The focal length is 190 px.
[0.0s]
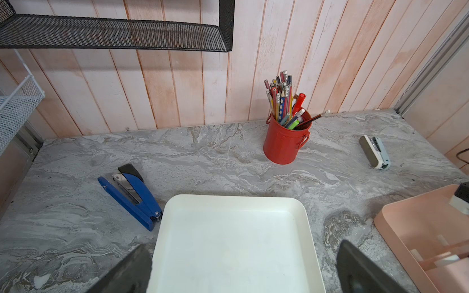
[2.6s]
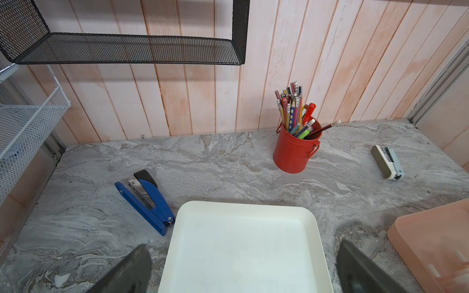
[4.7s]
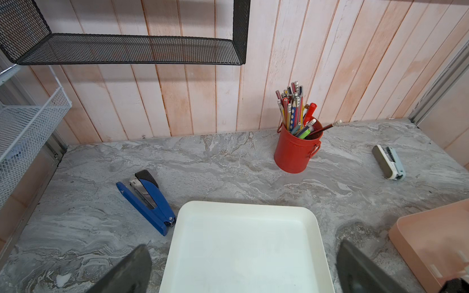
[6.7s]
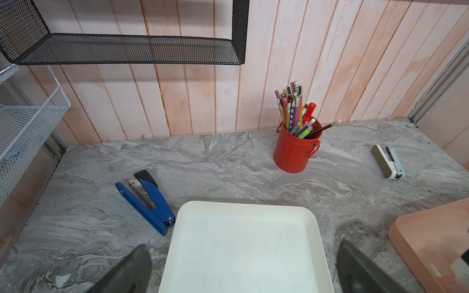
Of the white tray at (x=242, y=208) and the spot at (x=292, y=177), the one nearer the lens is the white tray at (x=242, y=208).
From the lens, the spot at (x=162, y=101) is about 503 millimeters away.
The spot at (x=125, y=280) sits 77 millimeters from the camera.
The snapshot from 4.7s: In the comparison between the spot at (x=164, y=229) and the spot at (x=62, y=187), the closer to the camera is the spot at (x=164, y=229).
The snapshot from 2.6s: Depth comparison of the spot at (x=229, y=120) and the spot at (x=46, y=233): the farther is the spot at (x=229, y=120).
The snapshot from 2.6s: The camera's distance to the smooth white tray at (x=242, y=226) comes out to 385 millimeters.
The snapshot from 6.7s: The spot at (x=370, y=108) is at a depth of 636 millimeters.
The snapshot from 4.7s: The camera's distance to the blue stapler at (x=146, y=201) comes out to 395 millimeters.
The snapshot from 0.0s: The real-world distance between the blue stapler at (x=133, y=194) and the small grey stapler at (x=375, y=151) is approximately 590 millimeters.
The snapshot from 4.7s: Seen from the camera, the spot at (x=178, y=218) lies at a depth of 358 millimeters.
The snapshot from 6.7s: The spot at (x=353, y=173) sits 488 millimeters from the camera.
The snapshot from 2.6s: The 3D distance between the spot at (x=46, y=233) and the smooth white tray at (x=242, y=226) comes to 363 millimeters.
